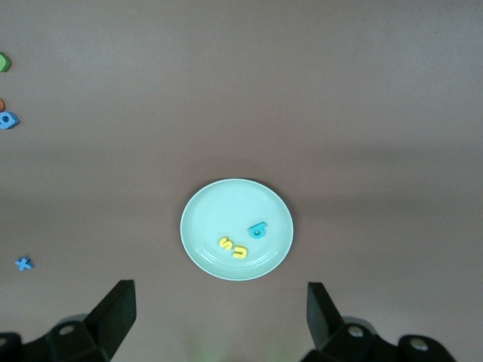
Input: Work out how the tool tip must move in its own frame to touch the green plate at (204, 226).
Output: Left: 5.6 cm, then down: 6.3 cm, then forward: 36.3 cm.
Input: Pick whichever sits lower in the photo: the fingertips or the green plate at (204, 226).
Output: The fingertips.
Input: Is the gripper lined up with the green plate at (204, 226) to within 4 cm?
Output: Nope.
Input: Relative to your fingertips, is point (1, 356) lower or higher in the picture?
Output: Lower.
